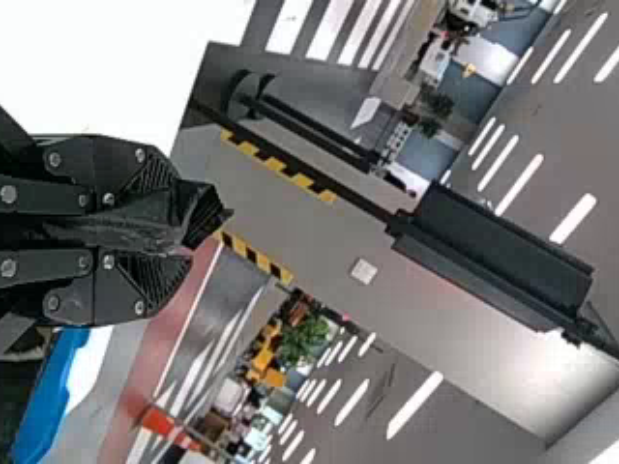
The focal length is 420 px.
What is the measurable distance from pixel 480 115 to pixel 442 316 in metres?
10.985

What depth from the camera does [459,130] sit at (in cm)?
1201.8

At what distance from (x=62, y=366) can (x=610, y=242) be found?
3691 mm

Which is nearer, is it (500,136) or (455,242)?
(455,242)

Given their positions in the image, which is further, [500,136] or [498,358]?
[500,136]

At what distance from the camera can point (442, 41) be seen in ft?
26.526

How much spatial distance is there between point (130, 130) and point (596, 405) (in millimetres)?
2814

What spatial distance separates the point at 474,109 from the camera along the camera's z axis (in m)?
11.850

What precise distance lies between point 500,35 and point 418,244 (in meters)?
12.283

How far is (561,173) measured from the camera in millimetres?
4813

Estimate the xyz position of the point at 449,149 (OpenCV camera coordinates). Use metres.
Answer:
(4.129, -2.416, 12.158)

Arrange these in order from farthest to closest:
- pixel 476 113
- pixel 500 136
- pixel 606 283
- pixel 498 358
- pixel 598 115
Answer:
pixel 476 113, pixel 500 136, pixel 598 115, pixel 606 283, pixel 498 358

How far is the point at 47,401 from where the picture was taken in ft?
1.698

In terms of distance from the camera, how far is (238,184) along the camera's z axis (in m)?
2.559

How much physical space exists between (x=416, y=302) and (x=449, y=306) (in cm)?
18.7

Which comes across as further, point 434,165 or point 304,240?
point 434,165

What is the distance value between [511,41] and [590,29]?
178.55 inches

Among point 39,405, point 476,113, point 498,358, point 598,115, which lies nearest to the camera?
point 39,405

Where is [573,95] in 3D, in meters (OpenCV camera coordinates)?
(3.983, -2.058, 6.134)

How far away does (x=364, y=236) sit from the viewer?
95.91 inches

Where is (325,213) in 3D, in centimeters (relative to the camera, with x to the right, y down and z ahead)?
(9.9, -10.7, 246.0)

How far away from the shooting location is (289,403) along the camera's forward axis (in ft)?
30.829

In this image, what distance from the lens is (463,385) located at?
251.9 centimetres
